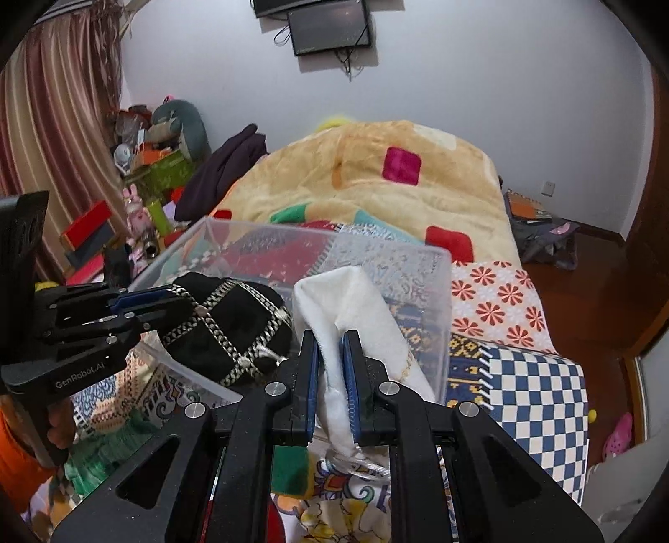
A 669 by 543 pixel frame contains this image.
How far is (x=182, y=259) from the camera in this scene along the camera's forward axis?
0.240m

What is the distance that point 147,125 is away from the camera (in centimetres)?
130.7

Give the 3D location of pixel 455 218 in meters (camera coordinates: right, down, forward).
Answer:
(0.257, -0.117, 0.460)

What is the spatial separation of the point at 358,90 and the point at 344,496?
1481 millimetres

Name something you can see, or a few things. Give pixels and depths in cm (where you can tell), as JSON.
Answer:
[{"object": "white cloth", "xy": [347, 301], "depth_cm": 13.9}, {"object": "patchwork bedspread", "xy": [540, 384]}, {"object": "black pouch", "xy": [234, 326], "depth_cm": 17.7}]

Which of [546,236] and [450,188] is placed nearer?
[450,188]

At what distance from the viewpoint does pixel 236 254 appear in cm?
29.3

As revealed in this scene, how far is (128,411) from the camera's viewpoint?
17.3cm

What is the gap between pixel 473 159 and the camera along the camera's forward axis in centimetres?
53.1

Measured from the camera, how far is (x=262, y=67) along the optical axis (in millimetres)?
1072

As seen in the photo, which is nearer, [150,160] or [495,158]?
[495,158]

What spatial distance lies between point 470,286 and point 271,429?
34.6 cm

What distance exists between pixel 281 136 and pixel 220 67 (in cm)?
64.7

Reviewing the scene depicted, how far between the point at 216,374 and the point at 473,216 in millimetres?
527

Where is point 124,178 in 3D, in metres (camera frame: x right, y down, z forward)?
(-1.370, -0.670, 1.255)

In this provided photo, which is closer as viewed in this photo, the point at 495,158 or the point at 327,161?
the point at 327,161

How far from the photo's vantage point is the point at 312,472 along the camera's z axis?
139 mm

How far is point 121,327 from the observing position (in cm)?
11.3
